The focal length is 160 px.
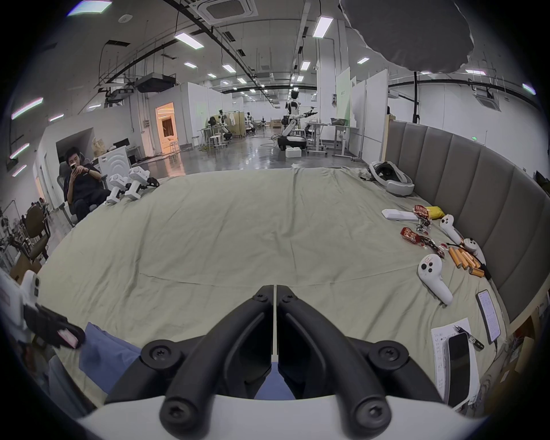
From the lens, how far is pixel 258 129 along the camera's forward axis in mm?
5994

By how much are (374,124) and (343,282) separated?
298.6cm

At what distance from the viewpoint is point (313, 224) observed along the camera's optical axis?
45.4 cm

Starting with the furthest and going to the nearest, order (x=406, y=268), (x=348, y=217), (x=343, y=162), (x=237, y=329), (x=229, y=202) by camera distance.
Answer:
(x=343, y=162) → (x=229, y=202) → (x=348, y=217) → (x=406, y=268) → (x=237, y=329)

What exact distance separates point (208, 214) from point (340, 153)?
3.918m

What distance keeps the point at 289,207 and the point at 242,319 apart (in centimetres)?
47.8

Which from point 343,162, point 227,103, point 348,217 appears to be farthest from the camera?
point 227,103

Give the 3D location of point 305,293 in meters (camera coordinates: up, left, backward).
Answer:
(-0.134, -0.056, -0.277)

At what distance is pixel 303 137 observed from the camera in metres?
3.679

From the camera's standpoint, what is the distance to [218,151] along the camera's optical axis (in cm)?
448.6

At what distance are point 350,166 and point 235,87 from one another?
6187 mm

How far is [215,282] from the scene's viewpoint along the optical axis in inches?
11.77

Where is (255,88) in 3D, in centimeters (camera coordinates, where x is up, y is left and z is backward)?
(546.4, 81.3, -529.9)

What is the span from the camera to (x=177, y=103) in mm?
4811

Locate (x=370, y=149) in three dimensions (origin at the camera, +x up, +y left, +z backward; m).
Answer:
(1.295, -1.735, -2.467)

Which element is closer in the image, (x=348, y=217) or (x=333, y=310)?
(x=333, y=310)

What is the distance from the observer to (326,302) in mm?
259

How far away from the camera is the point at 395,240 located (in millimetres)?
376

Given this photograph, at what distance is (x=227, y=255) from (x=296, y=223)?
0.692 feet

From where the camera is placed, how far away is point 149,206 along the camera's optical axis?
0.593 metres

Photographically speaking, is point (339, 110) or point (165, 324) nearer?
point (165, 324)

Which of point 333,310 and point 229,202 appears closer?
point 333,310

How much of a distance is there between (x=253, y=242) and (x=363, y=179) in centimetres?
67.0
